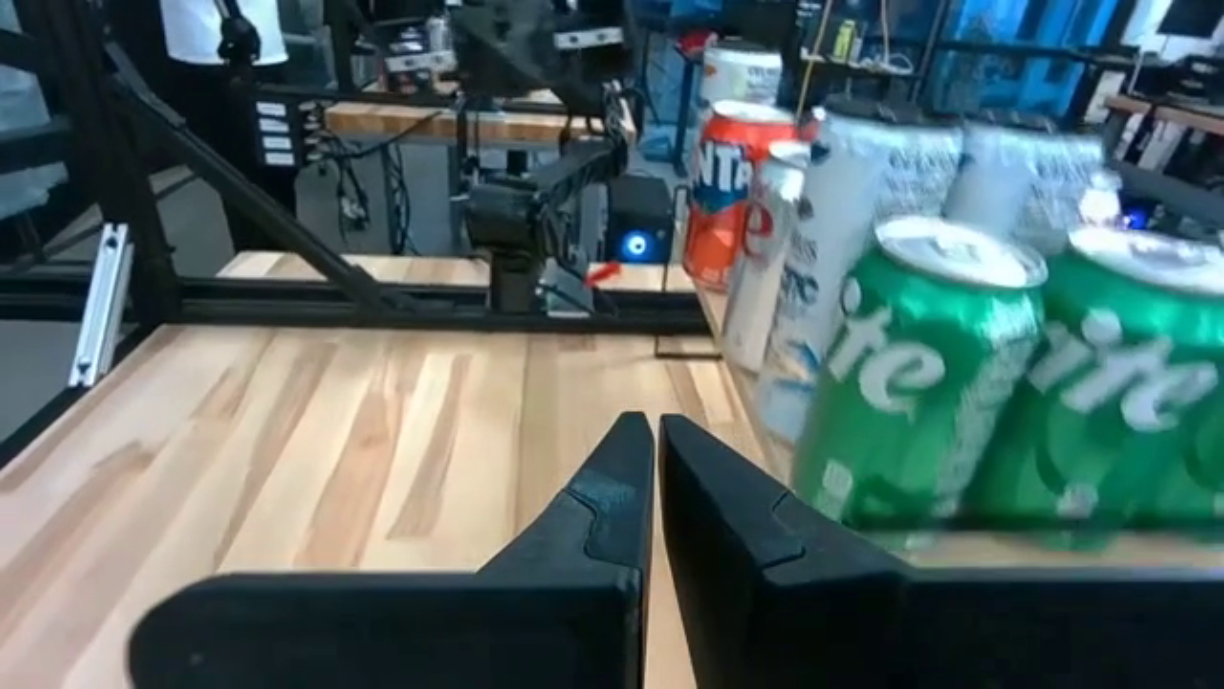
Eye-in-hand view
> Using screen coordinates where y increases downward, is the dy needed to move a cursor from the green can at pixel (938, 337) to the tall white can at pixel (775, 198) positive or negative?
Negative
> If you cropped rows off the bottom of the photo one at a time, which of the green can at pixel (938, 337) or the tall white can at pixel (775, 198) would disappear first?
The green can
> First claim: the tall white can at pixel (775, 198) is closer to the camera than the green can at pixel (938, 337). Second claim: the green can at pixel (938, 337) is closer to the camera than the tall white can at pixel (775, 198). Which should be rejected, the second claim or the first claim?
The first claim
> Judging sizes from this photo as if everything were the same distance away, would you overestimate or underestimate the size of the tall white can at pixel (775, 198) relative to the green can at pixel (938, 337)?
Underestimate
